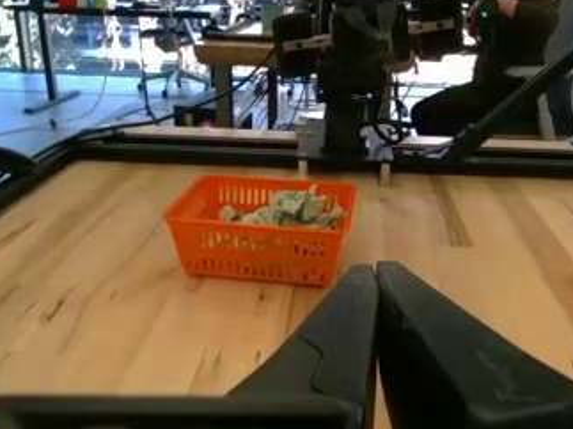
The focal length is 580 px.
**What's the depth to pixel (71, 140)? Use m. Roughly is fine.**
0.79 m.

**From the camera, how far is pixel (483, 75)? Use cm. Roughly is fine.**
239 cm.

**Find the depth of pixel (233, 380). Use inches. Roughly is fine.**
15 in.

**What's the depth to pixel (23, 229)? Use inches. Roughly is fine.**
22 in.

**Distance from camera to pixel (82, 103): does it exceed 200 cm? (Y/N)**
Y.

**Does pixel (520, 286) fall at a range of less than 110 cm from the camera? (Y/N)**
Y.

